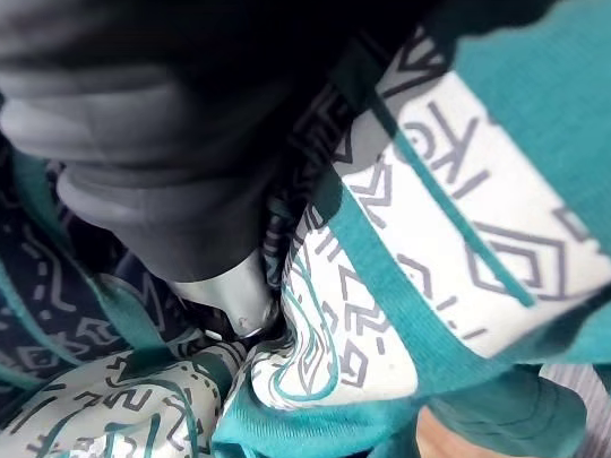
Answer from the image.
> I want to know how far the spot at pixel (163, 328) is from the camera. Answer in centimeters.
8.0 centimeters.
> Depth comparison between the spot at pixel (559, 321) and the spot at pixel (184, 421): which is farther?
The spot at pixel (184, 421).
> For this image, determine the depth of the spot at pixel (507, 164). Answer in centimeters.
4.1 centimeters.
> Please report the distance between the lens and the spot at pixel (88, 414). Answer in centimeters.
7.4 centimeters.
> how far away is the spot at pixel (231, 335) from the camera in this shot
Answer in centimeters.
8.6 centimeters.
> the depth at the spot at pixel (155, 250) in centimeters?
6.4 centimeters.
